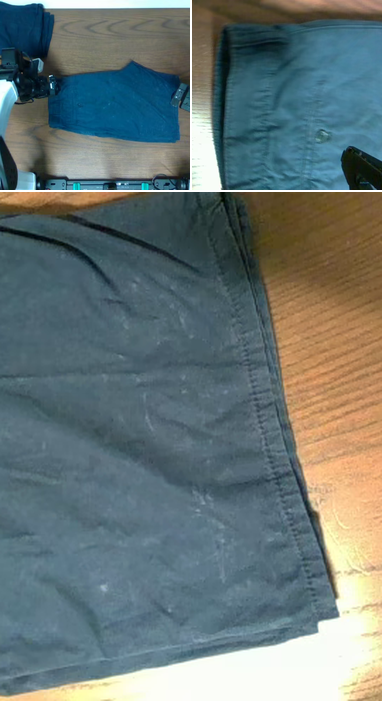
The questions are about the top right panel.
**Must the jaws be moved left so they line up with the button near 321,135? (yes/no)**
no

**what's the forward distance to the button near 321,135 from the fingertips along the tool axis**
~10.5 centimetres

